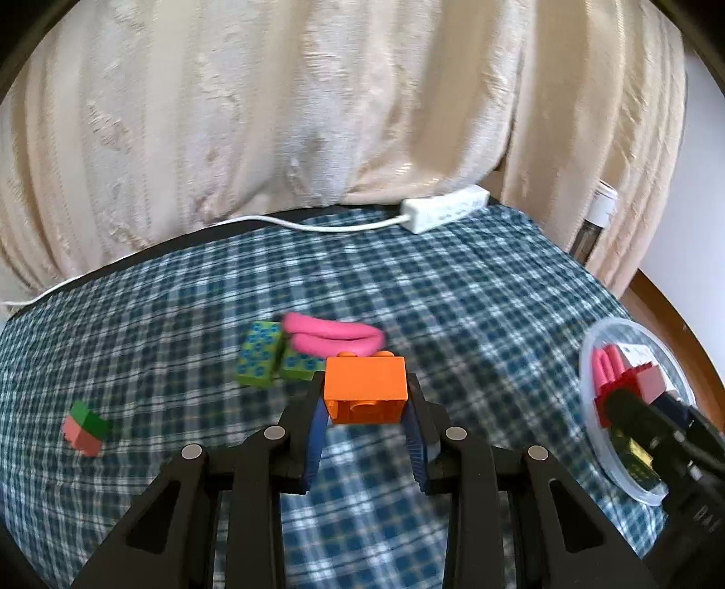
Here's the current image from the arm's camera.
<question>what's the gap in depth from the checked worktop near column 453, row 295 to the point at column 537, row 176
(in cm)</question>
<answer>16.7 cm.</answer>
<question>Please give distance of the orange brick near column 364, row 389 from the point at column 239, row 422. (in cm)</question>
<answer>14.2 cm.</answer>
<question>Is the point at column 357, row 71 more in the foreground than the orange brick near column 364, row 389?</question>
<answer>No.</answer>
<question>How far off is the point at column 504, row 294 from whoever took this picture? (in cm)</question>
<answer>29.7 cm.</answer>
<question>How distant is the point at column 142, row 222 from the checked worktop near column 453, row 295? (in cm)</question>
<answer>47.0 cm.</answer>
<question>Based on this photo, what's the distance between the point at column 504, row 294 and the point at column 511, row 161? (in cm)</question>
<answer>33.7 cm.</answer>
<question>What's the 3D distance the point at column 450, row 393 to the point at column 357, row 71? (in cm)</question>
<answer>35.9 cm.</answer>
